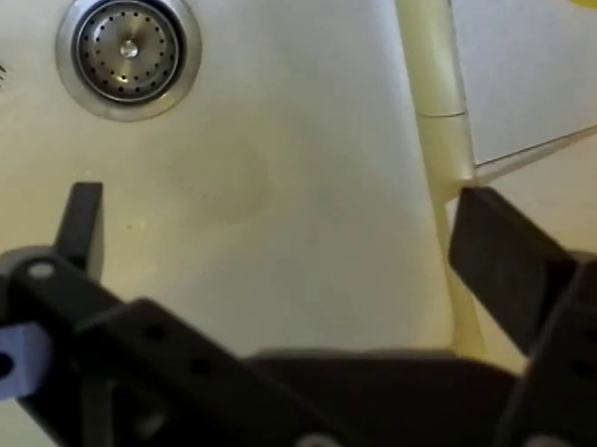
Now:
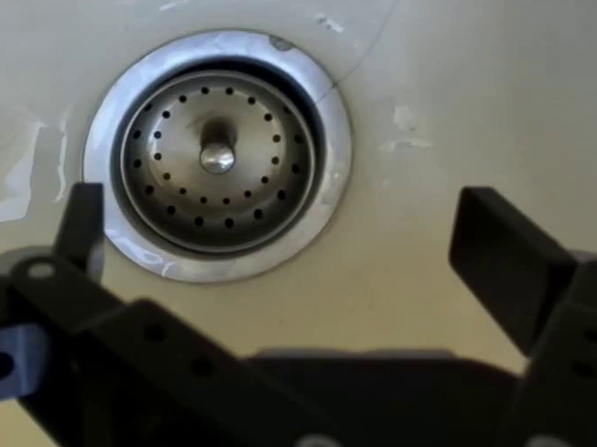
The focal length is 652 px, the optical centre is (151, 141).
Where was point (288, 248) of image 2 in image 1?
[167, 102]
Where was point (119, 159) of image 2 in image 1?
[76, 47]
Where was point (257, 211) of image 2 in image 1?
[152, 82]
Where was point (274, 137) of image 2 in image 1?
[160, 40]
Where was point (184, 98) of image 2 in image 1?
[111, 18]
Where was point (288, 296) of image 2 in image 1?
[169, 131]
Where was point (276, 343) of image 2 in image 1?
[163, 160]
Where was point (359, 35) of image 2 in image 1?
out of view
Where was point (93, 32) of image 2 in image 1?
out of view
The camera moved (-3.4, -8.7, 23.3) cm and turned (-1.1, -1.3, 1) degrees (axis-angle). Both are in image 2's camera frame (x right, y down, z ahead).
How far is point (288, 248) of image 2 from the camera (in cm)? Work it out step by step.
Same point in image 1: (167, 102)
Lens distortion: small
Without the rotation = (167, 102) rotated by (1.1, 1.3, -1) degrees = (181, 89)
Parallax in y = 89 - 248 = -159 px
Pixels from centre = 89 - 141 = -52 px
Depth = (focal length * move down - pixels from centre * move ahead) / parallax = (652 * (-8.7) - (-52) * 23.3) / (-159) = (-5672.4 - (-1211.6)) / (-159) = -4460.8 / (-159) = 28.1 cm
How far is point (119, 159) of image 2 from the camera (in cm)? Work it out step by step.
Same point in image 1: (76, 47)
Lens distortion: small
Without the rotation = (76, 47) rotated by (1.1, 1.3, -1) degrees = (89, 36)
Parallax in y = 36 - 159 = -123 px
Pixels from centre = 36 - 141 = -105 px
Depth = (focal length * move down - pixels from centre * move ahead) / parallax = (652 * (-8.7) - (-105) * 23.3) / (-123) = (-5672.4 - (-2446.5)) / (-123) = -3225.9 / (-123) = 26.2 cm
